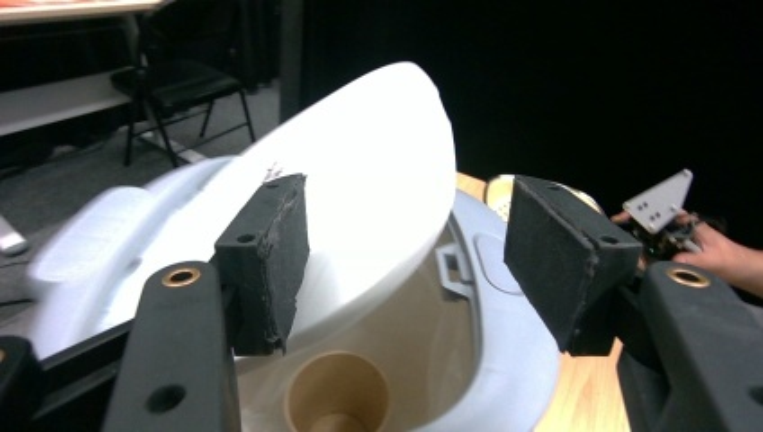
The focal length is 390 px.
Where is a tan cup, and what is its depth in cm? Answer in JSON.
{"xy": [337, 393], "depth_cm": 30.2}
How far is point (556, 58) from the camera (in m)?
0.953
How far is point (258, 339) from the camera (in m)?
0.082
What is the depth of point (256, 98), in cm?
254.0
